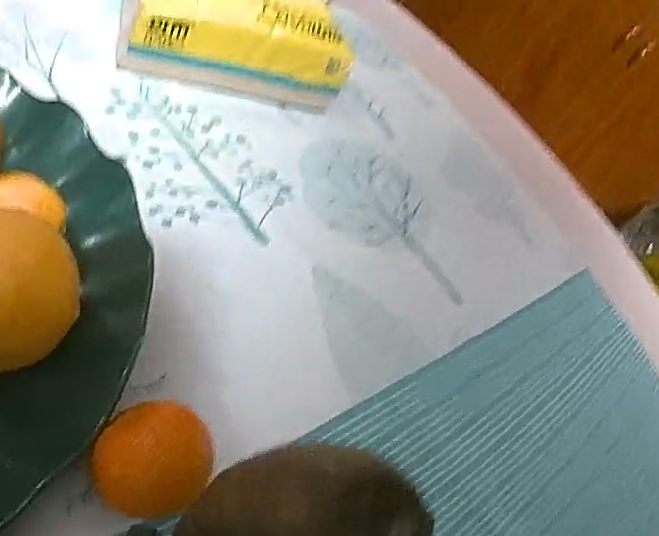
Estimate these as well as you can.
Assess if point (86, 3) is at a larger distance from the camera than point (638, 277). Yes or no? No.
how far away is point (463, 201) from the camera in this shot About 411 millimeters.
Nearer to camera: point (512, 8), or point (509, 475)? Point (509, 475).
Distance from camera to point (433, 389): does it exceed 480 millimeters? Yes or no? No.
